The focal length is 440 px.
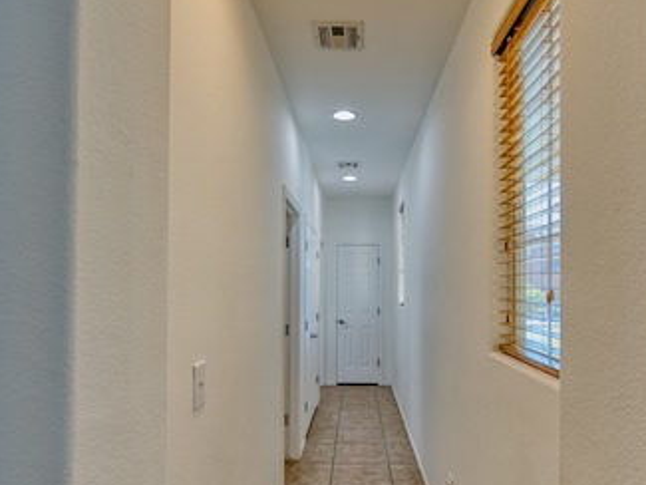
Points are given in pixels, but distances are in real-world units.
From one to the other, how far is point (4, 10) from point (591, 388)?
3.53 ft

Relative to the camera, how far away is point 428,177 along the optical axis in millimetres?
3053

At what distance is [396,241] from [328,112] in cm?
268

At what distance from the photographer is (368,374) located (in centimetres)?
599

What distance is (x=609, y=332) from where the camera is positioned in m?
0.66

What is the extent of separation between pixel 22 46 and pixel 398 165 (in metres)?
4.09

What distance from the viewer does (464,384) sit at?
1.95 meters

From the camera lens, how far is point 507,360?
1410 millimetres

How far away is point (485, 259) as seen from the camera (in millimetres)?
1712

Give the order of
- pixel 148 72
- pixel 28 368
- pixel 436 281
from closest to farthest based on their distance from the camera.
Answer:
pixel 28 368 < pixel 148 72 < pixel 436 281

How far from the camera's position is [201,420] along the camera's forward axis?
52.6 inches

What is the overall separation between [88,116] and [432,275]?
95.2 inches

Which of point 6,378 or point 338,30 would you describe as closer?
point 6,378

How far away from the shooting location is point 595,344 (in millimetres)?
698

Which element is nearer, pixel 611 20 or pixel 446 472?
pixel 611 20

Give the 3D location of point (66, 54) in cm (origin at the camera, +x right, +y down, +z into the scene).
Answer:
(-36, -26, 68)

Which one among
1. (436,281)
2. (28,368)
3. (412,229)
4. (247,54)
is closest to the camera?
(28,368)

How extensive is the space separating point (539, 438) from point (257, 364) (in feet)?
4.38

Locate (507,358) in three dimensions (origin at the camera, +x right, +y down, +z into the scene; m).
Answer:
(0.64, 0.40, 1.44)

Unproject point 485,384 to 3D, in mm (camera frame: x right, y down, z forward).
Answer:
(631, 551, 1606)

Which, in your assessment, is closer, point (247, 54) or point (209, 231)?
point (209, 231)

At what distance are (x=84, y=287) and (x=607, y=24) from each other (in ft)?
2.97

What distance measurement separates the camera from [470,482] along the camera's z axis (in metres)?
1.77
